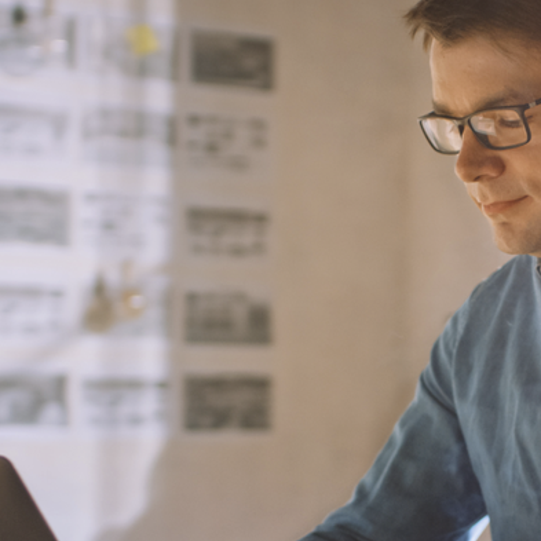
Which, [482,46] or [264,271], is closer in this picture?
[482,46]

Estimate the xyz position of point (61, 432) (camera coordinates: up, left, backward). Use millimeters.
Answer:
(-459, 590, -3324)

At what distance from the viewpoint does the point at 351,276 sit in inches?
146

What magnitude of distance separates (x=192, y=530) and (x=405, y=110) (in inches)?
59.2

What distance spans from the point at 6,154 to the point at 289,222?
34.1 inches

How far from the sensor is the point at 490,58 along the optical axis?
118cm

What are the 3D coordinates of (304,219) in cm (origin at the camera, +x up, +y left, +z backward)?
(16, -11, -365)

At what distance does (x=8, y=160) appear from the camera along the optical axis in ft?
11.0

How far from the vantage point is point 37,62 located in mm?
3394

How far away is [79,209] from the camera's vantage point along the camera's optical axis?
341cm

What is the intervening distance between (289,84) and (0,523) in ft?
9.97

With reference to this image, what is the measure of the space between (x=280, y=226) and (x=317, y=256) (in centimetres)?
15

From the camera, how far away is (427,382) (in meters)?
1.38

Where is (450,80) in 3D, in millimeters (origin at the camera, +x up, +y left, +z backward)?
(194, -184, -1198)

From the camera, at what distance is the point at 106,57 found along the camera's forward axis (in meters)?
3.48

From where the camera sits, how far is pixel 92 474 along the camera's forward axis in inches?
131

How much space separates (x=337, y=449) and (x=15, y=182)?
1256mm

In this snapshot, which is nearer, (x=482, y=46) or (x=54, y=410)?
(x=482, y=46)

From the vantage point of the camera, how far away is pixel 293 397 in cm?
359

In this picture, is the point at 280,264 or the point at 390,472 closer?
the point at 390,472

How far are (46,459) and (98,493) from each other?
0.18 metres
